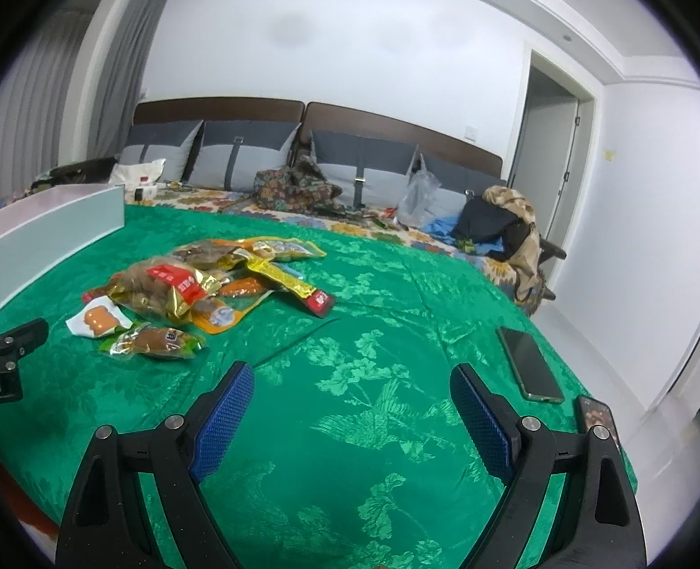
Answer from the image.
How far apart, point to point, are point (164, 359) and point (311, 502)? Report lengths in centimeters. Digits only.
17.9
How far apart, point to point, are point (158, 300) and point (153, 417)? Report lengths in centimeters. Digits only.
12.8
How far apart, point to point, are point (282, 280) and point (147, 281)? Report lengths in centimeters. Digits only.
16.9
What's the z-distance of point (282, 280) from the camera? Report lengths in centimeters. Digits only.
34.7
What's the camera's distance to point (311, 502)? Report lengths in centimeters. Digits only.
13.7
How much distance separates the camera from point (153, 417)? Report lengths in centimeters. Digits only.
15.5
Tell me the distance between the camera and point (158, 300). Report lengths in centimeters. Digits only.
23.8
Checking: how far is point (164, 359) from my camera right now? Report lengths in centimeters. Digits only.
20.8
